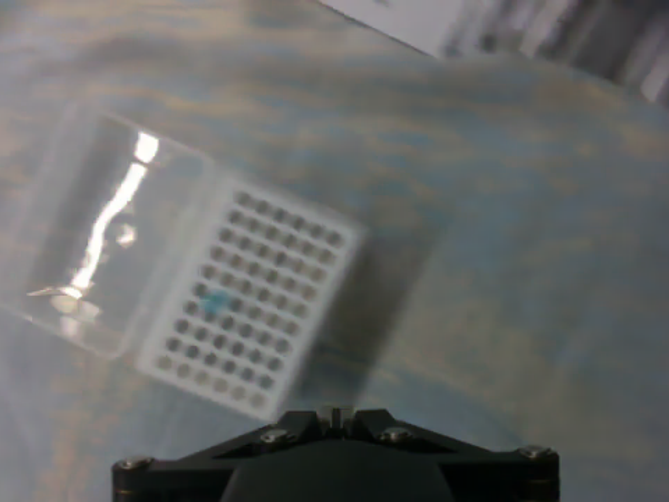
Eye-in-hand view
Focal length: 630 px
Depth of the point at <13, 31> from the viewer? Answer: 37 centimeters
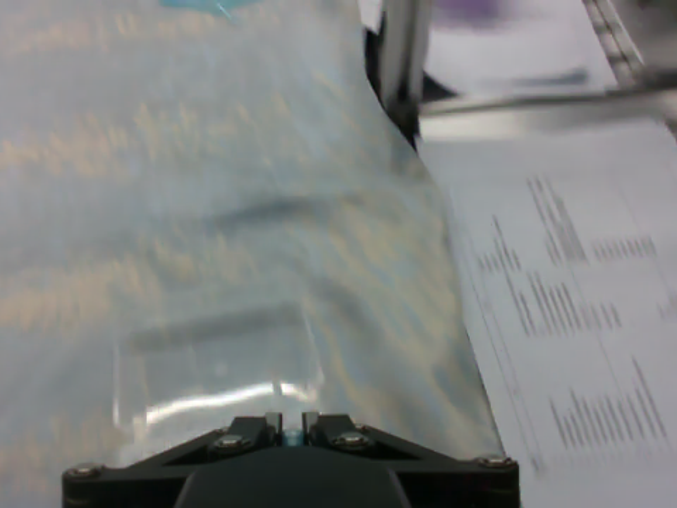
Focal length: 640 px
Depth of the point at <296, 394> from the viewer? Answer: 41 centimeters
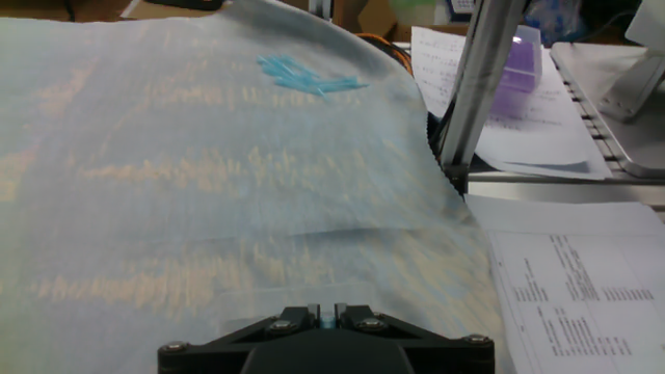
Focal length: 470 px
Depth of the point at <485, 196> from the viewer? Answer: 49 centimeters
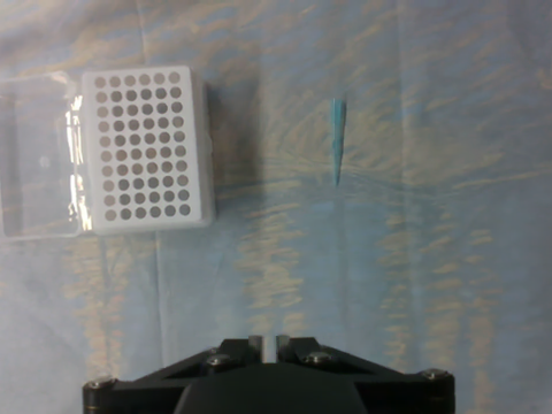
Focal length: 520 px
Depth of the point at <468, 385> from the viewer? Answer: 43 centimeters
